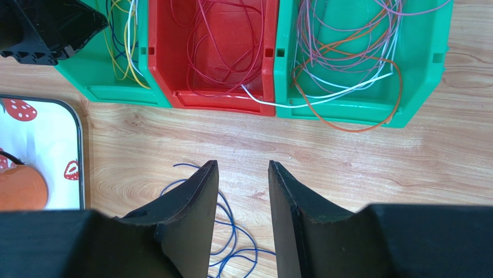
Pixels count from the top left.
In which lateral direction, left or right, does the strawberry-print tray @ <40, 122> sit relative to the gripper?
To reach the strawberry-print tray @ <40, 122>, the hand has to go left.
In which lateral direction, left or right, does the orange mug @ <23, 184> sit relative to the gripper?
To reach the orange mug @ <23, 184>, the hand has to go left.
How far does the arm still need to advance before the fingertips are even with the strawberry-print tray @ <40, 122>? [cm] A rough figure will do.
Along where the gripper points, the separation between its tips and the strawberry-print tray @ <40, 122> is 18 cm.
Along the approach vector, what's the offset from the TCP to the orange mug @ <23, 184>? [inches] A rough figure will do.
Along the tool axis, the orange mug @ <23, 184> sits beyond the tool tip by 4 in.
